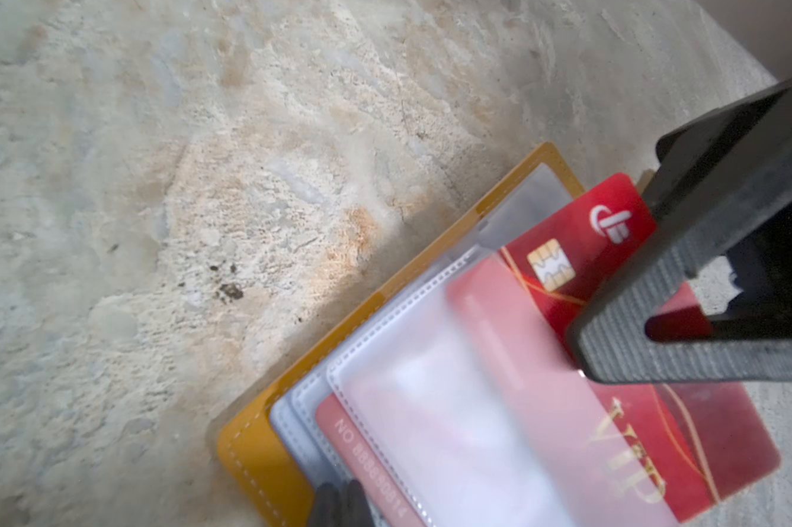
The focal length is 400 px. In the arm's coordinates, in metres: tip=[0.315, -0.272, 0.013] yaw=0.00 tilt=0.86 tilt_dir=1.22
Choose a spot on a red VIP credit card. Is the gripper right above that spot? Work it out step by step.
Red VIP credit card: pixel (712, 438)
Spot straight below the gripper: (321, 498)
Gap right in the picture ~ 0.090 m
Gap up in the picture ~ 0.013 m
Picture right, in the arm's axes = (cos(yaw), sin(yaw)) = (cos(0.00), sin(0.00)) = (1.000, 0.000)
Picture up, in the arm's axes = (-sin(yaw), cos(yaw)) = (0.000, 1.000)
Move = gap right * picture right + gap up * picture up = 0.090 * (1.000, 0.000) + 0.013 * (0.000, 1.000) = (0.090, 0.013) m
New position = tip + move = (0.315, -0.272) + (0.090, 0.013) = (0.405, -0.259) m
Length of the move = sqrt(0.090**2 + 0.013**2) = 0.091 m
Lined up (within 0.02 m)? 0.091 >= 0.02, so no
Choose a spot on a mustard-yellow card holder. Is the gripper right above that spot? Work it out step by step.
Mustard-yellow card holder: pixel (264, 469)
Spot straight below the gripper: (321, 498)
Gap right in the picture ~ -0.015 m
Gap up in the picture ~ 0.008 m
Picture right, in the arm's axes = (cos(yaw), sin(yaw)) = (cos(0.00), sin(0.00)) = (1.000, 0.000)
Picture up, in the arm's axes = (-sin(yaw), cos(yaw)) = (0.000, 1.000)
Move = gap right * picture right + gap up * picture up = -0.015 * (1.000, 0.000) + 0.008 * (0.000, 1.000) = (-0.015, 0.008) m
New position = tip + move = (0.315, -0.272) + (-0.015, 0.008) = (0.300, -0.264) m
Length of the move = sqrt((-0.015)**2 + 0.008**2) = 0.017 m
Lined up (within 0.02 m)? 0.017 < 0.02, so yes
